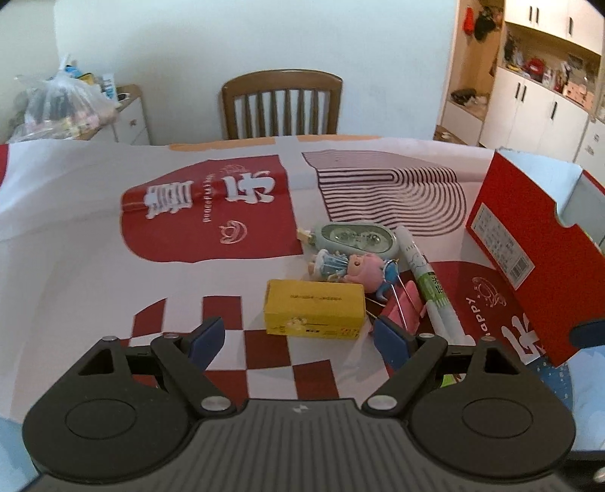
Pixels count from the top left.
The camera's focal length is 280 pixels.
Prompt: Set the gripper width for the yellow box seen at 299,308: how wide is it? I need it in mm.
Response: 40 millimetres

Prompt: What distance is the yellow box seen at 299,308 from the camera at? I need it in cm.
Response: 19.0 centimetres

